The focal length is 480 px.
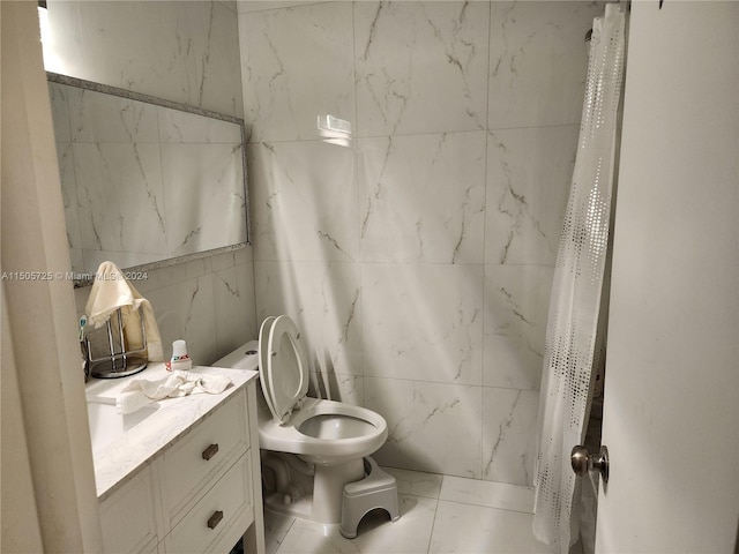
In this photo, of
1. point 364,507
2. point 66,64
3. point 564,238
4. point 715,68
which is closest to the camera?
point 715,68

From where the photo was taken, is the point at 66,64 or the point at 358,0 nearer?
the point at 66,64

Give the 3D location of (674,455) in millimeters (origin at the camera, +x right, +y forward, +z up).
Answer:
(341, 532, -199)

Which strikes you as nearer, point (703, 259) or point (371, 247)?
point (703, 259)

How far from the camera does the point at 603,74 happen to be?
1434 mm

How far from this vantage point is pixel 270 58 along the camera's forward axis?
2303 millimetres

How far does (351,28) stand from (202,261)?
49.2 inches

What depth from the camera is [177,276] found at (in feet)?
6.34

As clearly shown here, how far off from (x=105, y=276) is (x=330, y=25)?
150 centimetres

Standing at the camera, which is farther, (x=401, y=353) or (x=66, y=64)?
(x=401, y=353)

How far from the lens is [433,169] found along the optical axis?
2160 millimetres

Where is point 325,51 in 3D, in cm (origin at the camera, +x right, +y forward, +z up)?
(-21, 222, 105)

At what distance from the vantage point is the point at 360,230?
2.30 m

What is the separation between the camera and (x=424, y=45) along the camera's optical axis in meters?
2.10

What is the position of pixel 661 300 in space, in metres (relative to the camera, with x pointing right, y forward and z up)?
(0.36, 0.59, -0.03)

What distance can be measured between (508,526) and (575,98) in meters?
1.83

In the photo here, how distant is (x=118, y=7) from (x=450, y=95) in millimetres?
1306

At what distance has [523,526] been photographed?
2.06 m

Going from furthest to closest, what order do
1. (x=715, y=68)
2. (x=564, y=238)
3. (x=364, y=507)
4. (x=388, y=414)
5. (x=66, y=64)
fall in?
(x=388, y=414) → (x=364, y=507) → (x=564, y=238) → (x=66, y=64) → (x=715, y=68)

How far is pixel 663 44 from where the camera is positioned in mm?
604

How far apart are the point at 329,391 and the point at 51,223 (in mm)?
2213

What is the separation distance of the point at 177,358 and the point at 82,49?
102 centimetres

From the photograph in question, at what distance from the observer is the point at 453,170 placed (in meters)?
2.14
